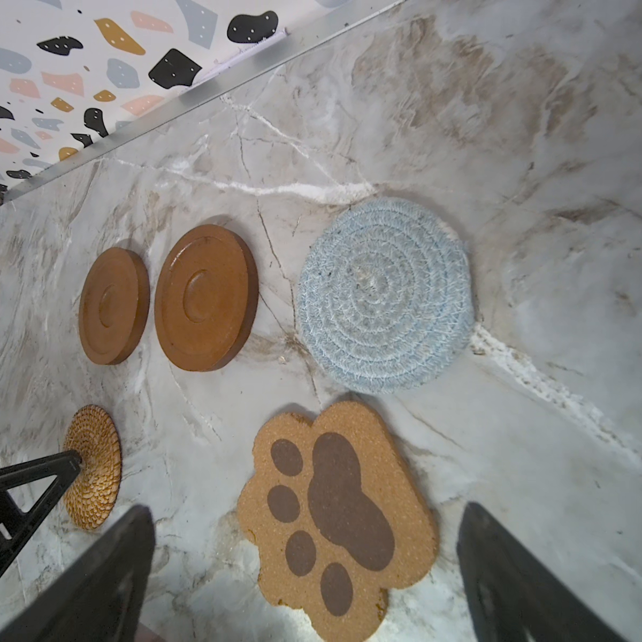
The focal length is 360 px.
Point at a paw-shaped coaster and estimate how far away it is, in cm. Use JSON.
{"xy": [336, 520], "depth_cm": 20.1}
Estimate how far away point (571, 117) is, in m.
0.168
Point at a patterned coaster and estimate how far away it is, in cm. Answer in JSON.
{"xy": [90, 498], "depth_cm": 33.7}
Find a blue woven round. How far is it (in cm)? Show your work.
Position in the image: (383, 304)
Edges: (374, 199), (392, 390)
Apparent size = sqrt((392 - 374)^2 + (390 - 199)^2) = 192 px
True size ≈ 10.3 cm
Depth = focal length * true size / apparent size = 360 * 10.3 / 192 = 19.3 cm
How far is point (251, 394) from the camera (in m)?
0.254
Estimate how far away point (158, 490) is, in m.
0.294
